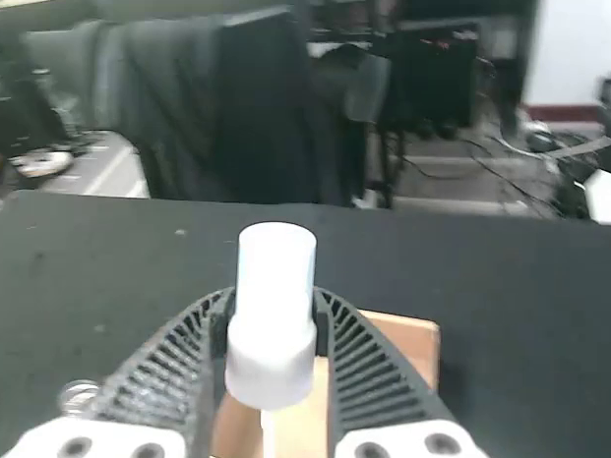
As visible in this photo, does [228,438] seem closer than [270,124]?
Yes

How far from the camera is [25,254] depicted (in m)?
0.616

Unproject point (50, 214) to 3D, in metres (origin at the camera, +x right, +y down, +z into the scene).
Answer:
(-0.382, -0.021, 0.664)

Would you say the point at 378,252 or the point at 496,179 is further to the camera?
the point at 496,179

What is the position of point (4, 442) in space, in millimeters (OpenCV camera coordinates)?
(-292, 208, 426)

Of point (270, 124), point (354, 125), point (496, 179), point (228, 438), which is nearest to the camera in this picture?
point (228, 438)

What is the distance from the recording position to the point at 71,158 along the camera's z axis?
211.9 cm

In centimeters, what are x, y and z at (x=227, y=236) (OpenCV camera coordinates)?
(-9.6, 0.9, 54.9)

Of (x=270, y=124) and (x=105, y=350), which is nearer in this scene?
(x=105, y=350)

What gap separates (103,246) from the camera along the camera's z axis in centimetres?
58.9

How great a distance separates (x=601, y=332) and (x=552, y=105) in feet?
4.738

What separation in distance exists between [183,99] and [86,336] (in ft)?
1.294

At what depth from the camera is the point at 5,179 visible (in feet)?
6.352

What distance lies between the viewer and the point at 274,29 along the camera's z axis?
0.672m

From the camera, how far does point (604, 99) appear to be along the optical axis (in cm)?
139.9

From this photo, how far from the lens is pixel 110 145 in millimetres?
2135

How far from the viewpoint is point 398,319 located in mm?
368

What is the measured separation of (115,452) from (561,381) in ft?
1.239

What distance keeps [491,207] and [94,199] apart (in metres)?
1.136

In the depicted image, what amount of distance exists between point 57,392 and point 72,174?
5.961 feet

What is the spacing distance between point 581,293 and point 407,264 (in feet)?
0.504

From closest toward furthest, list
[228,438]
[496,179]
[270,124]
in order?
[228,438]
[270,124]
[496,179]

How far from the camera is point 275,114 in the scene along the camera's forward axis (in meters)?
0.746
